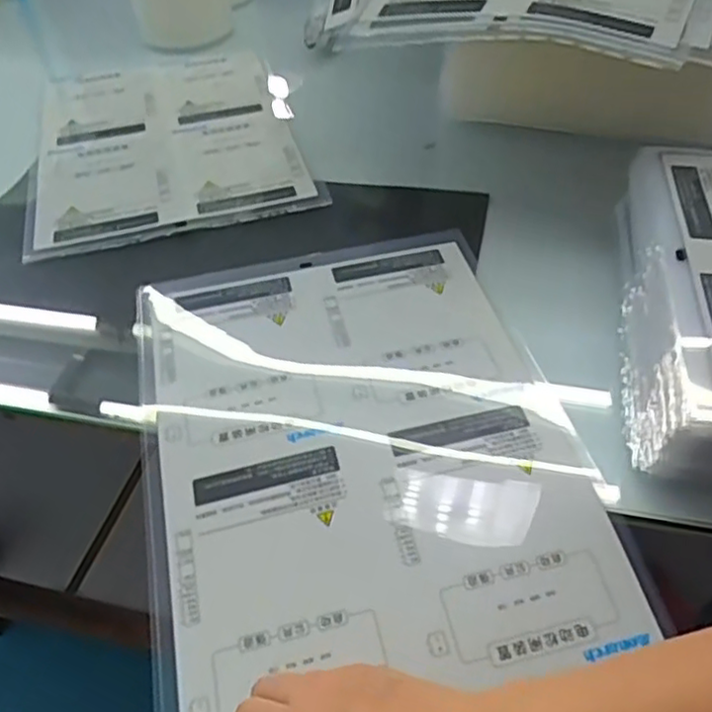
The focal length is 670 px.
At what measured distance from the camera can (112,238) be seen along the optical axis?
63.6cm

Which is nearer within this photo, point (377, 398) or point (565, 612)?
point (565, 612)

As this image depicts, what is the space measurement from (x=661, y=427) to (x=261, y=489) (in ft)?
0.84

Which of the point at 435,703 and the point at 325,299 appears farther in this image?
the point at 325,299

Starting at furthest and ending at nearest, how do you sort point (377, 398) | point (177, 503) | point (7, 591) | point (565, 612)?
point (7, 591) > point (377, 398) > point (177, 503) > point (565, 612)

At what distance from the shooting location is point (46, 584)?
106.4cm

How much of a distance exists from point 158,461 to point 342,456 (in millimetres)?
128

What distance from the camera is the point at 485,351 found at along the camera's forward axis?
1.718ft

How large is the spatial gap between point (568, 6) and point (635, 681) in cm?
52.0

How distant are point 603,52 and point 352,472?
1.219 feet

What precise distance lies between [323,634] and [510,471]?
156 mm

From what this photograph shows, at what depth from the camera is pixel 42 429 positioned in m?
1.39

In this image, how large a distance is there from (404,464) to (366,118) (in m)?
0.48

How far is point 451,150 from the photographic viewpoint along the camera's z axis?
780 mm

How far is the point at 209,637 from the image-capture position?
1.284 ft

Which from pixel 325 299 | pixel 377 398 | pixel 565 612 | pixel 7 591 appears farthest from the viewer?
pixel 7 591

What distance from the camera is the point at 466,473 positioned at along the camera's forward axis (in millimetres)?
443

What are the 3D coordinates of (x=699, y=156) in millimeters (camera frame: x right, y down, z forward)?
(286, -166, 559)

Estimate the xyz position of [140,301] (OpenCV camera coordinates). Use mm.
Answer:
(-181, -46, 567)

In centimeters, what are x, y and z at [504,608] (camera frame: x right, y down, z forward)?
(8.6, 14.6, 39.0)

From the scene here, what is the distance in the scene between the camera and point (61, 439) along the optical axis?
1402mm

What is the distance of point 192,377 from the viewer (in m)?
0.52

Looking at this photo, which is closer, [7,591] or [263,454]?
[263,454]
